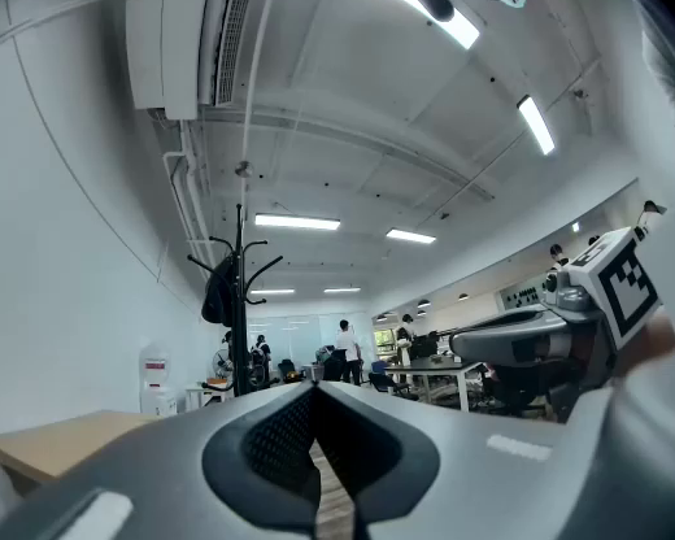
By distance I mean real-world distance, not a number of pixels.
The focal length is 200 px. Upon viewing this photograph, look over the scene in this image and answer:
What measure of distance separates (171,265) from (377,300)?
17.827ft

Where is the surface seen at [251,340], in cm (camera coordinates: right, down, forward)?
(-236.1, 194.2, 481.7)

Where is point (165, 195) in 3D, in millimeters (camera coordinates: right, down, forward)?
(-2175, -1041, 1914)

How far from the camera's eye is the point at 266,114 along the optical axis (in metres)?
1.541

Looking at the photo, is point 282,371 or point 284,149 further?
point 282,371

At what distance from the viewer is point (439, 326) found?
5798mm

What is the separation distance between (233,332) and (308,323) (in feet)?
16.491

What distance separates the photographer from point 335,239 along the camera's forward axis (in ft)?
15.043

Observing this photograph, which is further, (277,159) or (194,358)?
(194,358)

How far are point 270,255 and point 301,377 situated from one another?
331.0 centimetres

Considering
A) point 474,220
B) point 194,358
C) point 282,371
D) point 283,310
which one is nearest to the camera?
point 194,358

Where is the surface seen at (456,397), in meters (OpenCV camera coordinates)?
(1.843, 1.850, 2.390)

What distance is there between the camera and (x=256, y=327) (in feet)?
16.348

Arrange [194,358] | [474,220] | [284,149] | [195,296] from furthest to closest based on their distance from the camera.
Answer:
[474,220] → [195,296] → [194,358] → [284,149]

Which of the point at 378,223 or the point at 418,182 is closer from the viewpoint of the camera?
the point at 418,182

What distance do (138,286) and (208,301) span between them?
1.642 m

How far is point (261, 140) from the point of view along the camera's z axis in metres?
2.091

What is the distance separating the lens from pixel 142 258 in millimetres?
1441

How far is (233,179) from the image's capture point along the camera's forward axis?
249.1 centimetres

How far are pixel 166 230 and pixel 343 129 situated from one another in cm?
252.4

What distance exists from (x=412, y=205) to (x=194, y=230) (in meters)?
3.786

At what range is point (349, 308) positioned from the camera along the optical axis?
5978 mm

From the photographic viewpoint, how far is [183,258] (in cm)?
274.1
